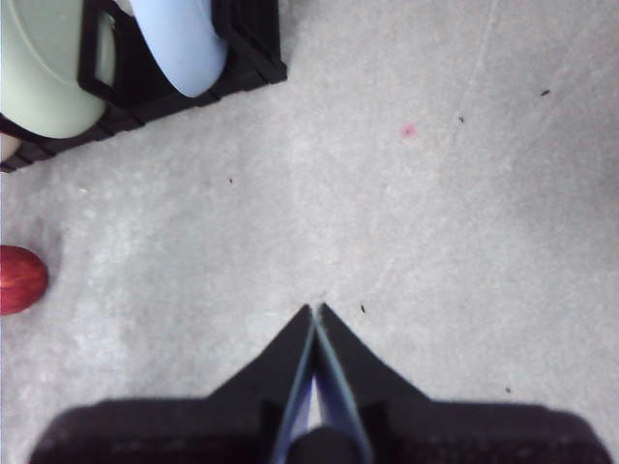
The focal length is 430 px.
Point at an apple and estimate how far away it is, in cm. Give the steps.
Pixel: (22, 270)
Endpoints: (23, 248), (23, 309)
Span in the image = 309 - 248 = 61 px
Actual span ≈ 6.4 cm
Distance = focal length * actual span / span in the image = 430 * 6.4 / 61 = 45.1 cm
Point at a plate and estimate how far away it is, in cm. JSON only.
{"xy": [44, 99], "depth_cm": 34.2}
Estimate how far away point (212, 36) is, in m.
0.313
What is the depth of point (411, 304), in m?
0.295
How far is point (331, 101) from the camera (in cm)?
34.9
